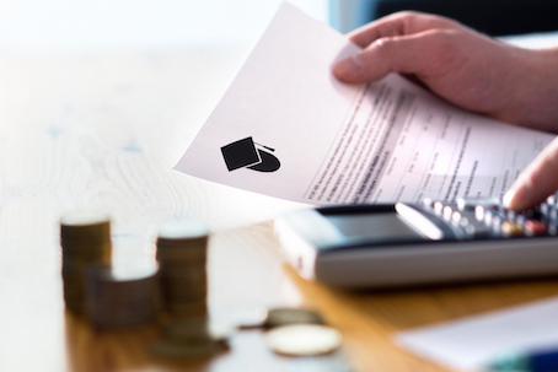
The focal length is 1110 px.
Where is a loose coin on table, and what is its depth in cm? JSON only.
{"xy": [304, 339], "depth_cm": 36.0}
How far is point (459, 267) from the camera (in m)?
0.405
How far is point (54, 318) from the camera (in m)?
0.389
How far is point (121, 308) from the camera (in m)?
0.376
